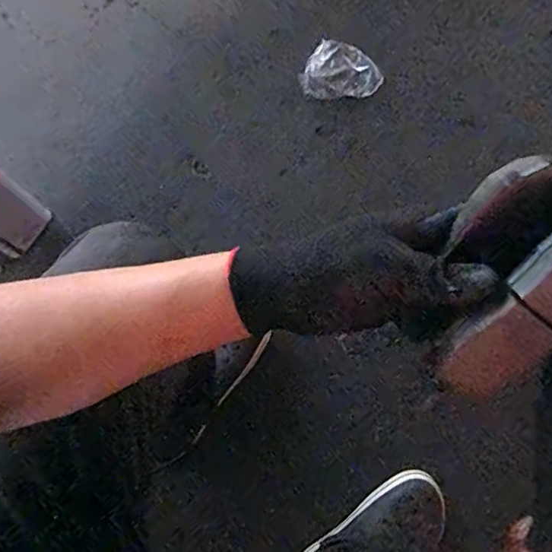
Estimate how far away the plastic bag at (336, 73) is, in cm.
102.9
